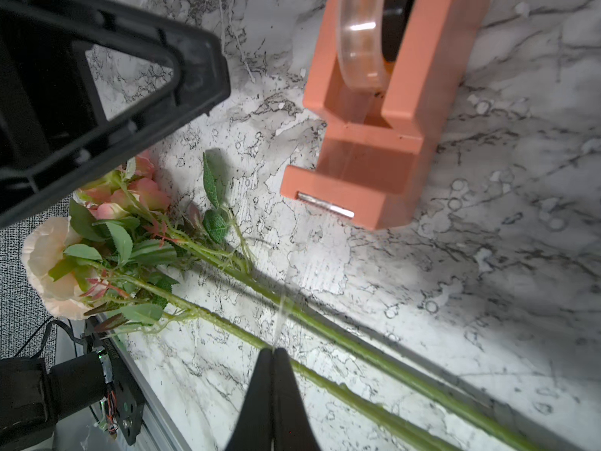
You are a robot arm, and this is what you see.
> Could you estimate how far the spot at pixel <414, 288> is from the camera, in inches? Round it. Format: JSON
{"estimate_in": 5}
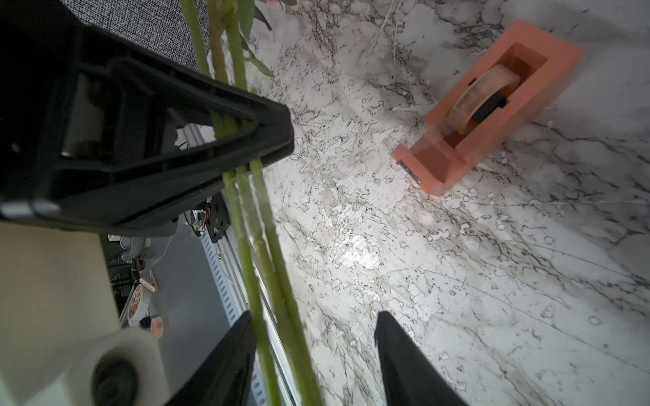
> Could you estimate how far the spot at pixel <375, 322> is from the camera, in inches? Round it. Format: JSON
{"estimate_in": 10}
